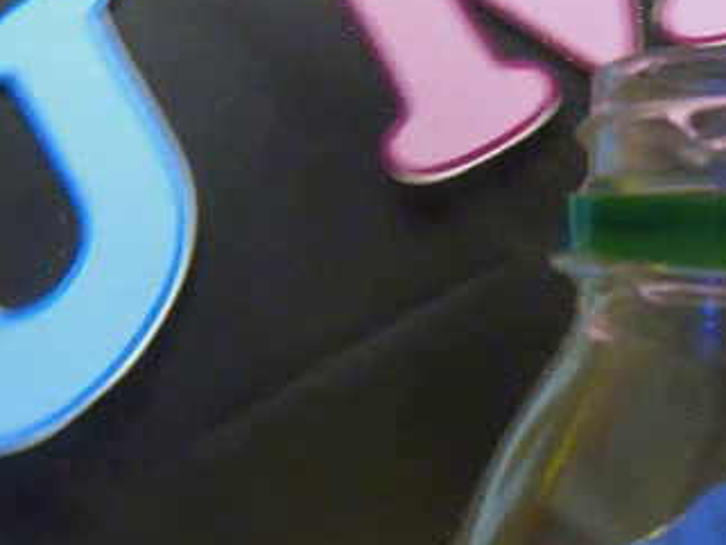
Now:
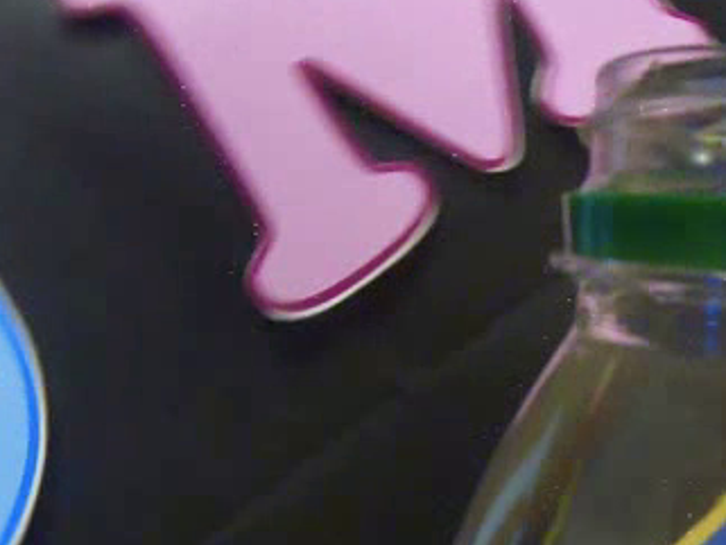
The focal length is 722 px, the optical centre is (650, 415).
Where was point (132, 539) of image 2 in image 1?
[243, 365]
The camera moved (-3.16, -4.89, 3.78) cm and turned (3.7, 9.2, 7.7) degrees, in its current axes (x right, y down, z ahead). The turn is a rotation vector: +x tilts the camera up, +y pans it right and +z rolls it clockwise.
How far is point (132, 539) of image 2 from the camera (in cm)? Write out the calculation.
Same point in image 1: (243, 365)
Lens distortion: too large to triangulate
Estimated depth ≈ 31.2 cm
